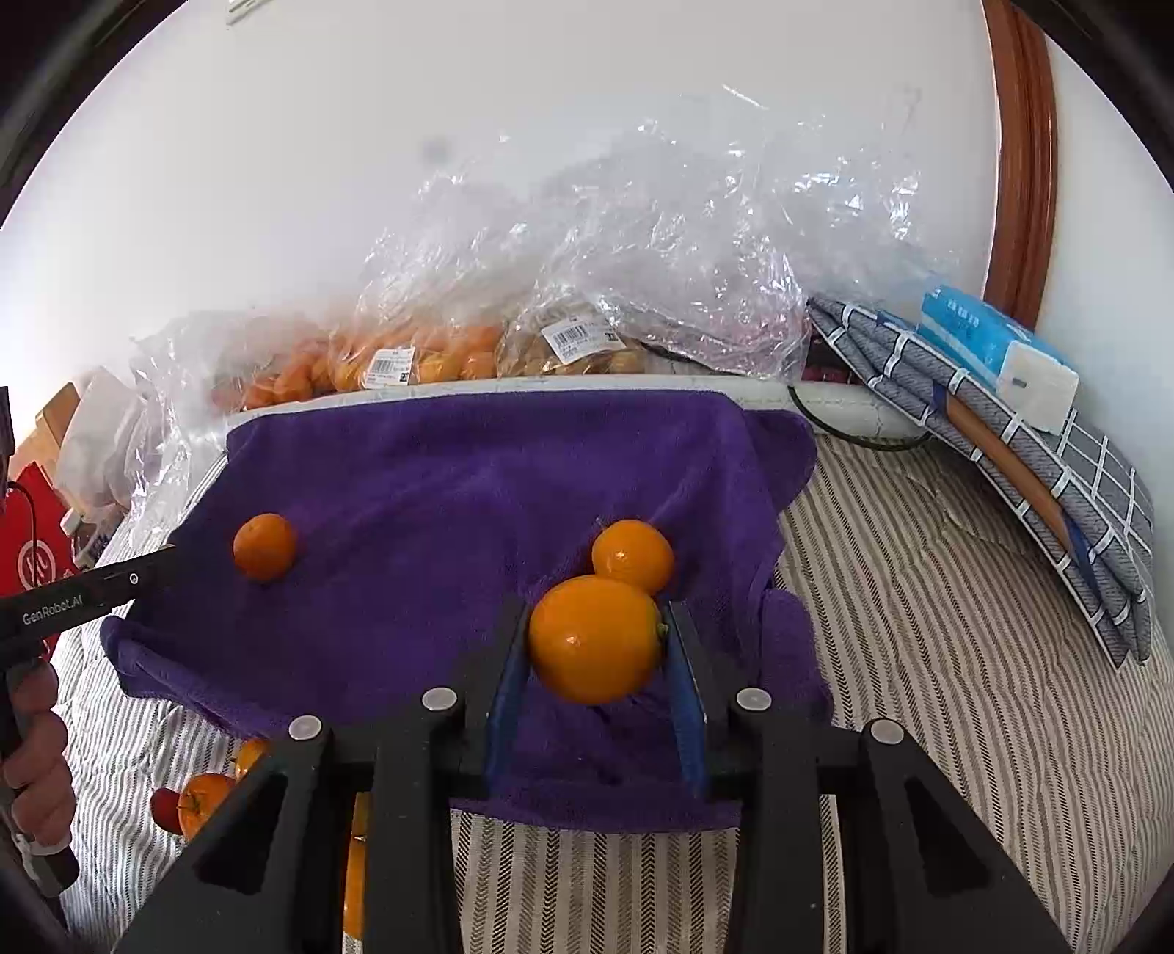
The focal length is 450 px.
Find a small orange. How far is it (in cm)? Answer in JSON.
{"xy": [629, 551], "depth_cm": 17.2}
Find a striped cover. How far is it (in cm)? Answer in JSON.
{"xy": [947, 627], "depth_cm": 15.8}
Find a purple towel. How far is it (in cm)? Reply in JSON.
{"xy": [425, 511], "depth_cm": 23.0}
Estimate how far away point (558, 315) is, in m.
0.304
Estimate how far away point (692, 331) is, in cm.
25.6
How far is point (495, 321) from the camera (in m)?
0.340
